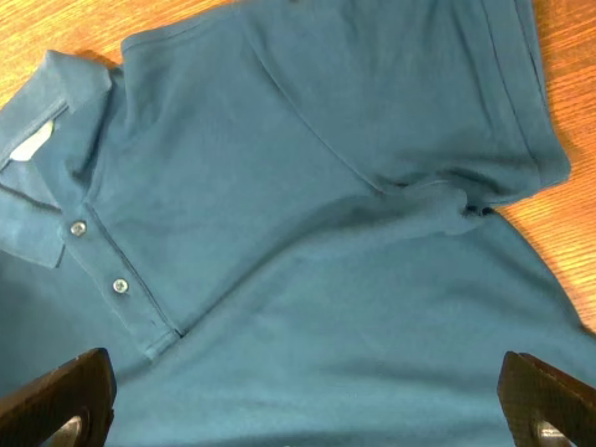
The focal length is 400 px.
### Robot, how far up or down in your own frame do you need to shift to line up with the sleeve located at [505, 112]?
It's 2.7 centimeters up.

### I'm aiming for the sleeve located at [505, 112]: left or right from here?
That's right.

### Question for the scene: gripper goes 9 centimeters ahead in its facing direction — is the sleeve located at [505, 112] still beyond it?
Yep.

